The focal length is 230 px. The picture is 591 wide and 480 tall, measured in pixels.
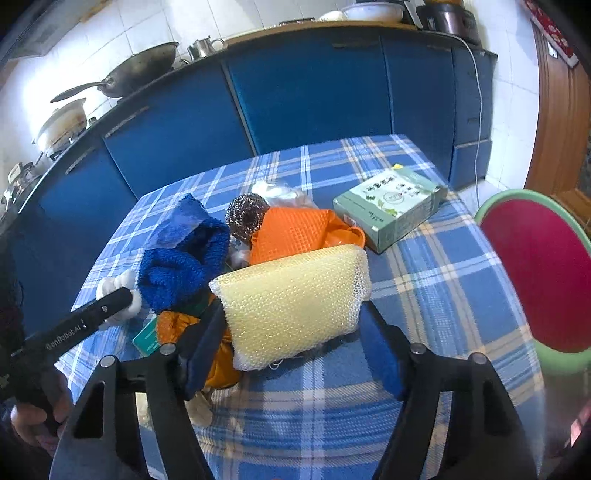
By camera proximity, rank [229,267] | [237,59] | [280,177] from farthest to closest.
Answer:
1. [237,59]
2. [280,177]
3. [229,267]

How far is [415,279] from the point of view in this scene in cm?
14.2

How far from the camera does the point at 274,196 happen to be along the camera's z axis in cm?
20.7

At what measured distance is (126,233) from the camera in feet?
1.087

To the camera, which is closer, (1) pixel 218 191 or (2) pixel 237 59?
(1) pixel 218 191

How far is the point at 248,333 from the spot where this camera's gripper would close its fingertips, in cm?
3.4

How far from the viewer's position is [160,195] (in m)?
0.396

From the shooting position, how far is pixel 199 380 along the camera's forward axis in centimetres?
7.0

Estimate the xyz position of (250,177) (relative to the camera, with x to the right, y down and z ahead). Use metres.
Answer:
(-0.062, -0.098, 0.319)

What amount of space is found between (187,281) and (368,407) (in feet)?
0.428

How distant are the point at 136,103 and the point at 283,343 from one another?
62.0 centimetres

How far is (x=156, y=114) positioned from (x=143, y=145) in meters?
0.090

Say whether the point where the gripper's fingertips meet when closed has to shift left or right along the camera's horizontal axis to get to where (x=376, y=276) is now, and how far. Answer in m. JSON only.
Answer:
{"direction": "right", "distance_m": 0.059}

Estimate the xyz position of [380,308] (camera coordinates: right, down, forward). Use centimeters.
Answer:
(5.7, 4.2, 13.6)

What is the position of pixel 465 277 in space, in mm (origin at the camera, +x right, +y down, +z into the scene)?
(125, 24, 129)

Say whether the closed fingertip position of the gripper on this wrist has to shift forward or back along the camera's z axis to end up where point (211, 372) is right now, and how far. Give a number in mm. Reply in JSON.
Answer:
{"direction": "back", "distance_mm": 23}

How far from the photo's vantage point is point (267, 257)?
0.154m

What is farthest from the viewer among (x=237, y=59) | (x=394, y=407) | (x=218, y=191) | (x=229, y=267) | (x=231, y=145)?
(x=231, y=145)

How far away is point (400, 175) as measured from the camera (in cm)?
19.2

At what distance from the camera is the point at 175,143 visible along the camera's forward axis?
0.493 m

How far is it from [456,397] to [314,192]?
23.0cm

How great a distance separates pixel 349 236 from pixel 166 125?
0.549m

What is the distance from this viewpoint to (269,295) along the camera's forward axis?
110 mm

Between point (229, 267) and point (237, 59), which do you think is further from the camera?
point (237, 59)

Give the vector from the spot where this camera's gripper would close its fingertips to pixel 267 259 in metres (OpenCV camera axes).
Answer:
(-0.018, -0.026, 0.024)

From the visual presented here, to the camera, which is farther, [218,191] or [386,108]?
[386,108]

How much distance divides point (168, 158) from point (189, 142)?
0.073 meters
